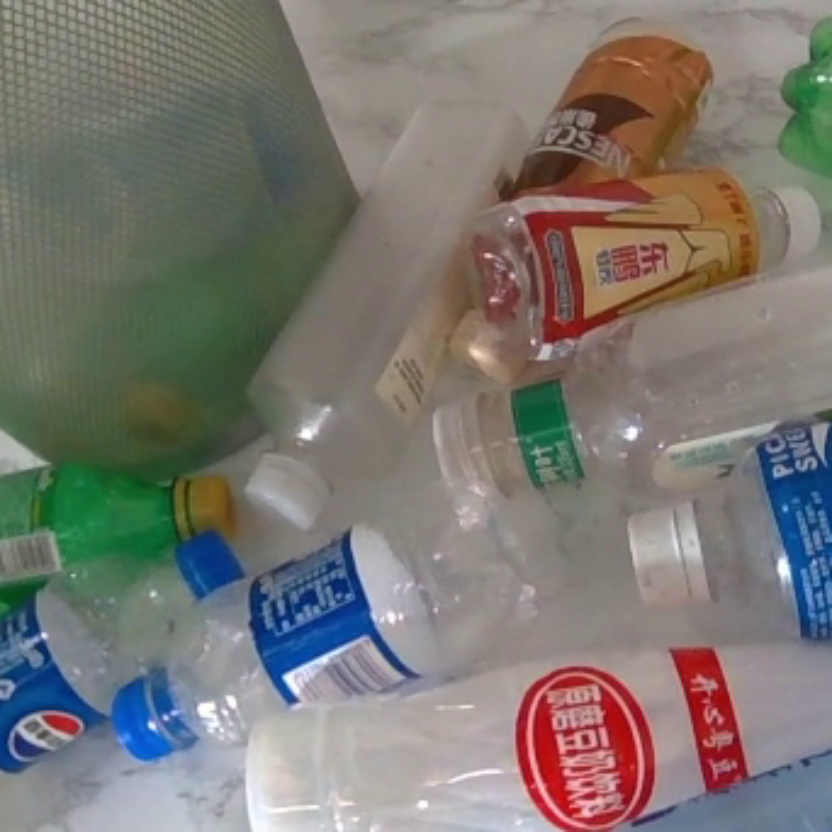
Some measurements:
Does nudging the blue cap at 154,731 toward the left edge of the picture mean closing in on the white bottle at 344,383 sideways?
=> no
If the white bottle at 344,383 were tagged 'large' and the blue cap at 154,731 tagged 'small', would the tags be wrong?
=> no
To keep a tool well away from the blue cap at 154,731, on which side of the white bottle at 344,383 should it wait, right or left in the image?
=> right
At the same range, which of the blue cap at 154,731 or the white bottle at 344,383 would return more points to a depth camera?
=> the white bottle
